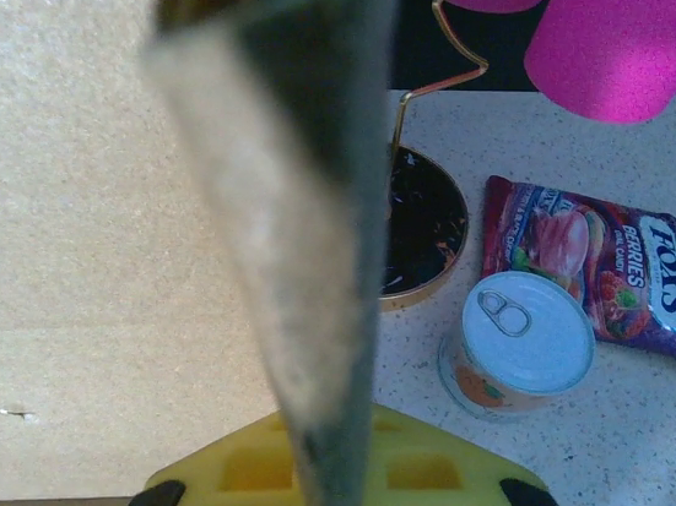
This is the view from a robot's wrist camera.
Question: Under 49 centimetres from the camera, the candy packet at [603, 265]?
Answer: Yes

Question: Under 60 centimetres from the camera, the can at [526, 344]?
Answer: Yes

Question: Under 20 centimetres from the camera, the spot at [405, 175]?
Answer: No

